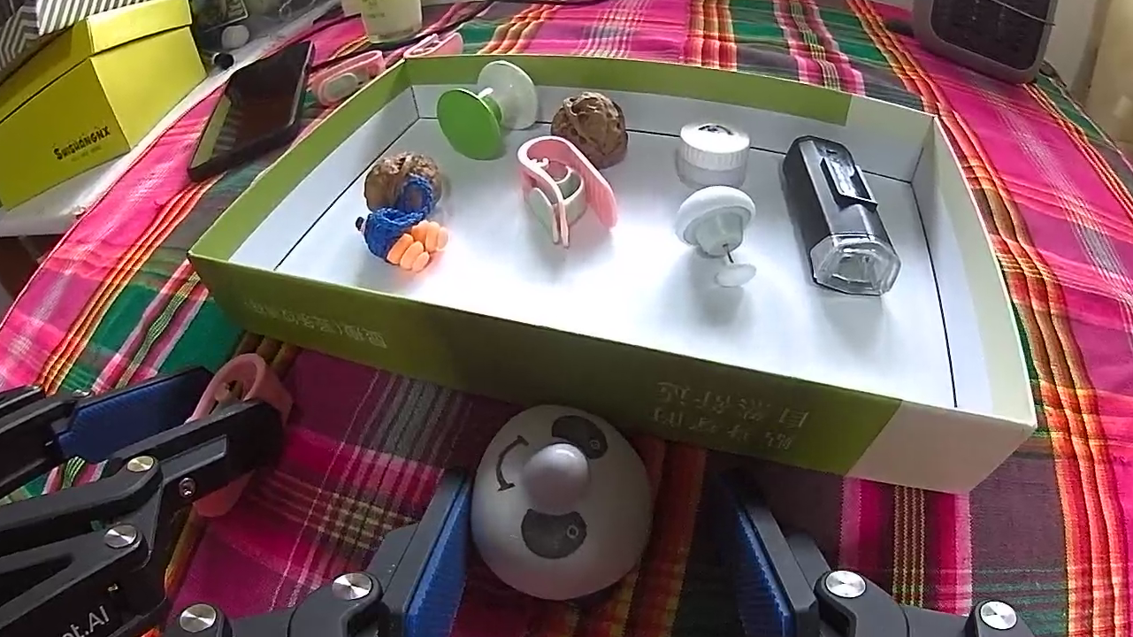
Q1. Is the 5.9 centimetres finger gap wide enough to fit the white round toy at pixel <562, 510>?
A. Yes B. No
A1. A

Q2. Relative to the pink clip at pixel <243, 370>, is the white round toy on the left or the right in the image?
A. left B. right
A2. B

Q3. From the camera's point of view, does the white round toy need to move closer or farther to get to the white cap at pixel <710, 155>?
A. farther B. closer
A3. A

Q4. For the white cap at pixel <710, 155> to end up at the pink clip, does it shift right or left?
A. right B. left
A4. B

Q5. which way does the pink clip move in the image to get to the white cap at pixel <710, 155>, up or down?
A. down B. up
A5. B

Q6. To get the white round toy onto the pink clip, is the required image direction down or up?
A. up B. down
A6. A

